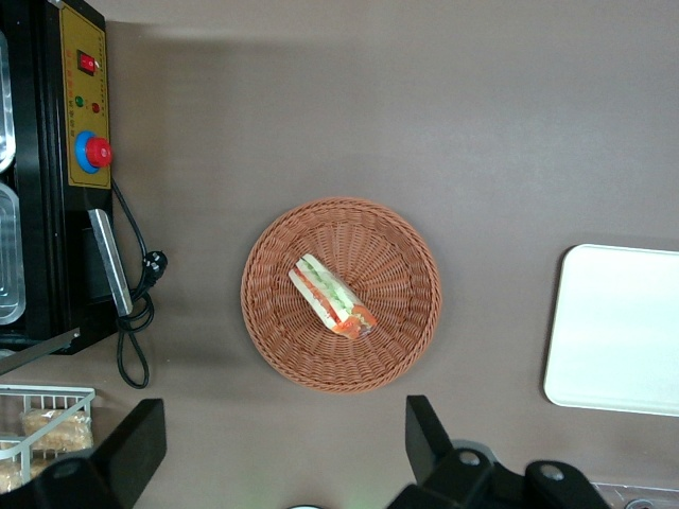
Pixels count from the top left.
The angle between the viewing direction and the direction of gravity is 6°.
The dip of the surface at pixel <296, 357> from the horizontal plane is 55°.
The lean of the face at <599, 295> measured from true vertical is 89°.
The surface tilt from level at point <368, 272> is 0°.
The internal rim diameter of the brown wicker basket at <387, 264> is 27.3 cm.
